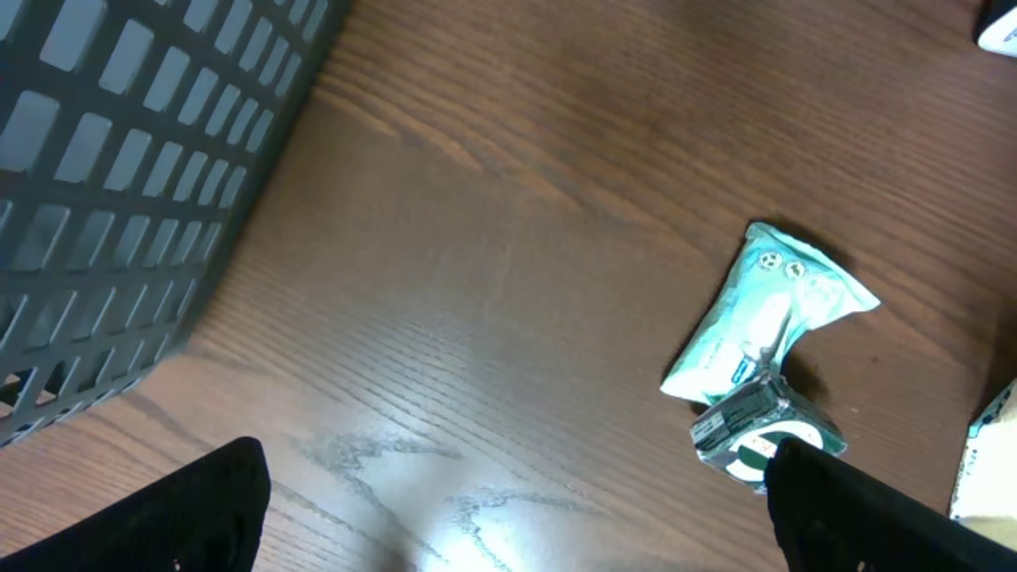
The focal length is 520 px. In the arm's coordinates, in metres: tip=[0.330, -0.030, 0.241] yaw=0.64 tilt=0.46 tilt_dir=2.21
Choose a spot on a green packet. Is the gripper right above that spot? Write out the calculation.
Green packet: pixel (765, 413)
Spot straight below the gripper: (510, 340)
Error right in the picture ≈ 0.144 m
Error up in the picture ≈ -0.035 m
Picture right, in the arm's axes = (cos(yaw), sin(yaw)) = (cos(0.64), sin(0.64)) = (0.802, 0.597)
Picture up, in the arm's axes = (-sin(yaw), cos(yaw)) = (-0.597, 0.802)
Move = error right * picture right + error up * picture up = 0.144 * (0.802, 0.597) + (-0.035) * (-0.597, 0.802) = (0.136, 0.058) m
Goal = tip + move = (0.330, -0.030) + (0.136, 0.058) = (0.466, 0.028) m
Distance to move = sqrt(0.136^2 + 0.058^2) = 0.148 m
Lined up (within 0.02 m)? 0.148 >= 0.02, so no
